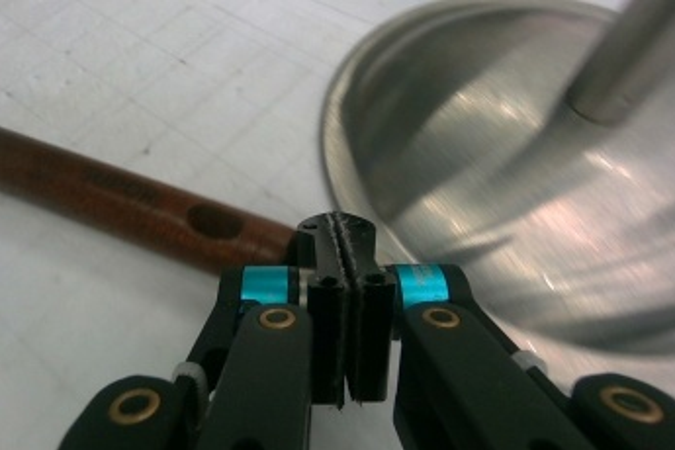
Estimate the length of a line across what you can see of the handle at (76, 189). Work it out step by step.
Actual size ≈ 1.6 cm
Edge pixels: (68, 213), (87, 160)
Apparent size = √((87 − 68)² + (213 − 160)²) = 56 px
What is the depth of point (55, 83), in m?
0.15
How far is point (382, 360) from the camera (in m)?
0.07
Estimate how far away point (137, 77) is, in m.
0.15
